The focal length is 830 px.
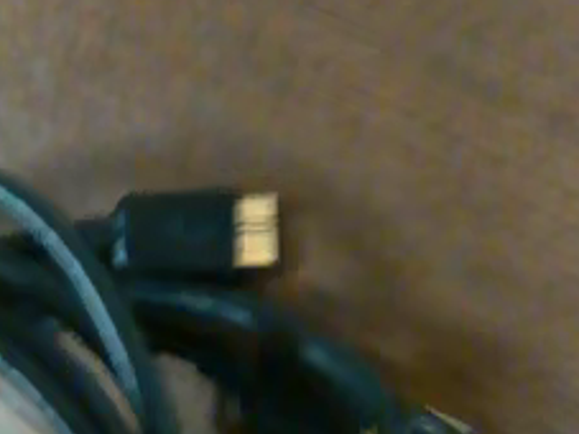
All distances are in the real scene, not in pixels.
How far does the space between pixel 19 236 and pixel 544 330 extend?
0.090 meters

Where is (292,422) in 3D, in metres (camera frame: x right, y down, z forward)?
(0.000, 0.032, 0.138)

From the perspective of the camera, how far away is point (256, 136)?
0.152m

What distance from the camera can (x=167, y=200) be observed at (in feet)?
0.476

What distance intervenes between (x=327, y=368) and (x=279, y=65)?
0.183 feet

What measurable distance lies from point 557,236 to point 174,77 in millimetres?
71

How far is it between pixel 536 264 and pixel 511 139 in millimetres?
20

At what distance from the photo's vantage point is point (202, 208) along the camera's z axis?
0.144 metres

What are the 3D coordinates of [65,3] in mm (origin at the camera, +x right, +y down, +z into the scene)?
(-47, -45, 166)

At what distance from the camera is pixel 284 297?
14.6 centimetres

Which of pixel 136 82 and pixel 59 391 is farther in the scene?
pixel 136 82

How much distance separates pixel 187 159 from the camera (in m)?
0.154

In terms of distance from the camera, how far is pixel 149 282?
14.4 centimetres

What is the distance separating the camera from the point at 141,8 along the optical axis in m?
0.162

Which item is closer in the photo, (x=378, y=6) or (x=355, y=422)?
(x=355, y=422)

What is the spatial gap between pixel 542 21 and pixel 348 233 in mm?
47

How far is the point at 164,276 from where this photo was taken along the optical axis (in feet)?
0.475

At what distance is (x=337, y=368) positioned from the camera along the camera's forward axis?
5.19 inches

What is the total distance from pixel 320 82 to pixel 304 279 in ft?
0.115

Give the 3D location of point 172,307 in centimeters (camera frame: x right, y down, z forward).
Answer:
(-2.0, 1.5, 14.1)
